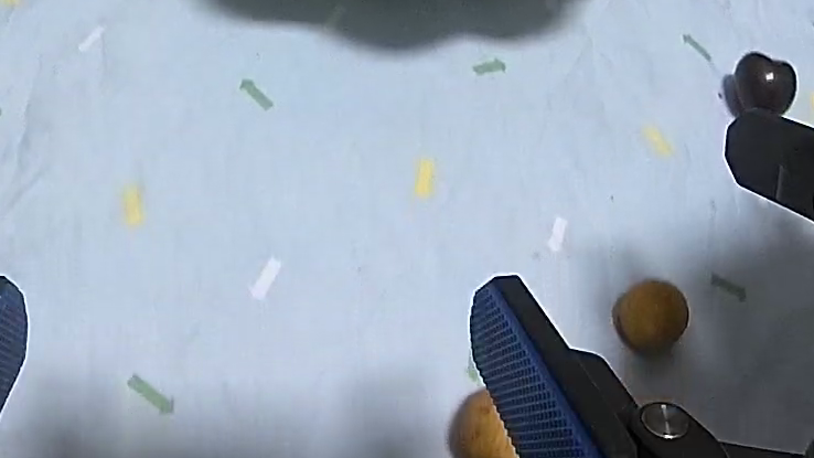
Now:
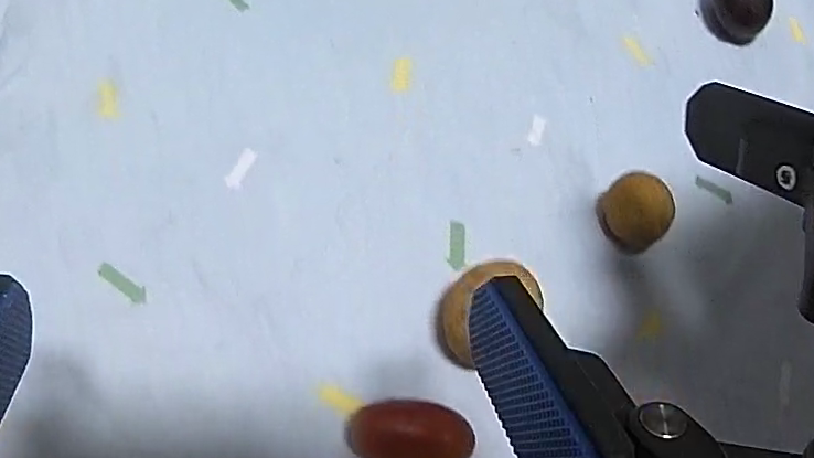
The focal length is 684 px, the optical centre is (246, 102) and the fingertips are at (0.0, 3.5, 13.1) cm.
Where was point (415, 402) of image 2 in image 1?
out of view
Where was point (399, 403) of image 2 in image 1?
out of view
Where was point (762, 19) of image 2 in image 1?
[785, 101]
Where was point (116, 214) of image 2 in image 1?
[143, 325]
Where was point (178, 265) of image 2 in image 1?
[204, 377]
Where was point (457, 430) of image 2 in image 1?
out of view
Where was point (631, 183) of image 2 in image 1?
[647, 291]
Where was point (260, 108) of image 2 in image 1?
[284, 215]
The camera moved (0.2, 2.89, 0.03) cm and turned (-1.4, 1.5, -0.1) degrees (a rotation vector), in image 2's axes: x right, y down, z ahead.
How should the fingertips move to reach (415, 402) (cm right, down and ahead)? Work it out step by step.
Same point in image 1: out of view, so can't triangulate
Depth by eye ≈ 14.9 cm
Right of the camera ≈ 4.1 cm
Down from the camera ≈ 7.2 cm
From the fingertips = (right, down, depth) − fingertips = (4.1, 7.2, 14.9) − (0.0, 3.5, 13.1) = (4.1, 3.7, 1.8) cm
Between the fingers? no
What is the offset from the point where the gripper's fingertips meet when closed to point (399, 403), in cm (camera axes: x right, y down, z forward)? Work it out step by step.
Same point in image 1: out of view, so can't triangulate
Depth by eye ≈ 14.9 cm
Right of the camera ≈ 3.7 cm
Down from the camera ≈ 7.2 cm
From the fingertips = (right, down, depth) − fingertips = (3.7, 7.2, 14.9) − (0.0, 3.5, 13.1) = (3.7, 3.7, 1.8) cm
Between the fingers? no
